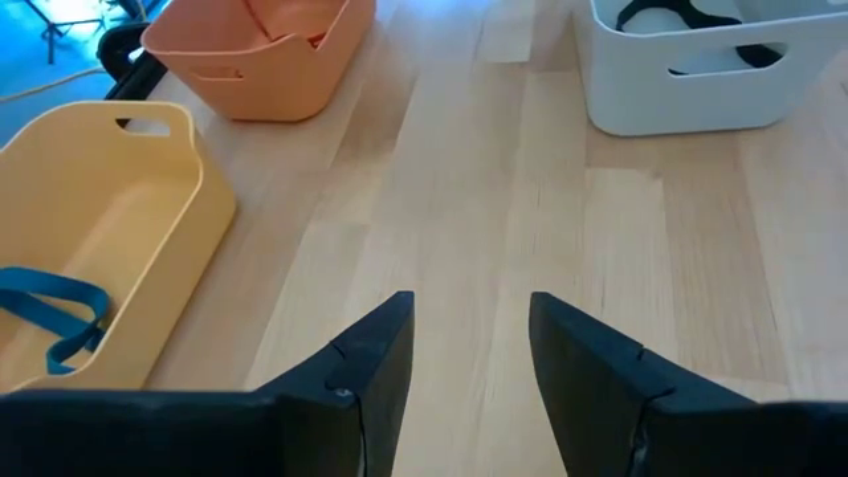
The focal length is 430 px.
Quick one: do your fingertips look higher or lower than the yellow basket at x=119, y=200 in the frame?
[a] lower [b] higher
[a]
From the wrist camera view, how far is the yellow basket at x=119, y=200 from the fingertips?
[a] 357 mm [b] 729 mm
[a]
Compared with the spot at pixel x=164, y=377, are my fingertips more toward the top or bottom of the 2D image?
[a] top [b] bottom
[a]
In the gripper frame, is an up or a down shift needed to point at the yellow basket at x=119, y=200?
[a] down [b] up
[a]
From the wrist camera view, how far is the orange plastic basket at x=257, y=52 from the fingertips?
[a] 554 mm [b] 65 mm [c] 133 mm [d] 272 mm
[d]
